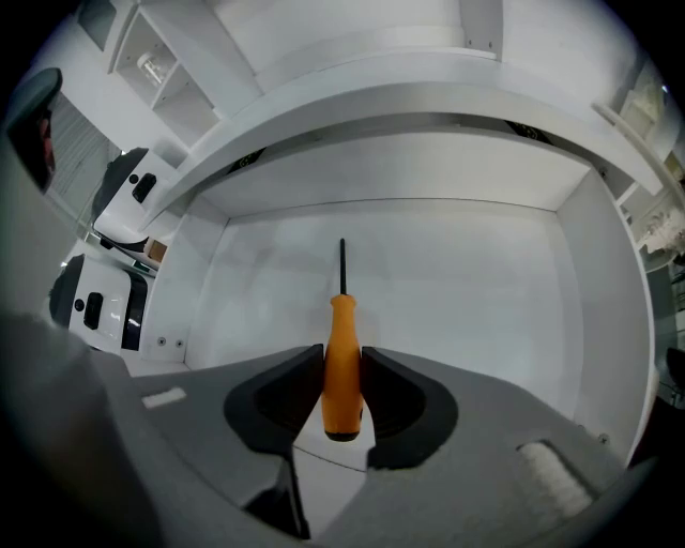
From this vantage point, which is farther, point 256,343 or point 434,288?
point 256,343

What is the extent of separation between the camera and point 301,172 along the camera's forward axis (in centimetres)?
16.9

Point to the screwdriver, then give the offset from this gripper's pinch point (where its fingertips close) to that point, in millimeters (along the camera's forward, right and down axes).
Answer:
(340, 364), offset (-11, 6, 7)

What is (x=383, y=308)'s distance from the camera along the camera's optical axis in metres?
0.146

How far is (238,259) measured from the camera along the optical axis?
0.228 m

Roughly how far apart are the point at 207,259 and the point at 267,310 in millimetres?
181

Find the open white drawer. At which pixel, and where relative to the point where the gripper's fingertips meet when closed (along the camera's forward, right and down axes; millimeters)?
(459,268), offset (29, 119, -56)

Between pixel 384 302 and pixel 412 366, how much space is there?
8.1 centimetres

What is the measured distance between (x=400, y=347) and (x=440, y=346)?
3.5cm

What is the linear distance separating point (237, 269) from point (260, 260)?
0.049 meters

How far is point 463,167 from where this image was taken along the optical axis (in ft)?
0.393

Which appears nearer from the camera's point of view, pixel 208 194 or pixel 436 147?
pixel 436 147

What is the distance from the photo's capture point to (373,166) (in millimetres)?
148

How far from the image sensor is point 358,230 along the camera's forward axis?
0.597 feet

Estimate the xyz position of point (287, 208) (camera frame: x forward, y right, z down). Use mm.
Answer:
(232, -85, -96)

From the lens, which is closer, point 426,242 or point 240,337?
point 426,242

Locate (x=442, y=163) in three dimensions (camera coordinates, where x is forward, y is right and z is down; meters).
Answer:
(0.124, 0.096, -0.104)

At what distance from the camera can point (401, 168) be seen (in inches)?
5.61

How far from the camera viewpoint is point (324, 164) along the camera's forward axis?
0.506 ft
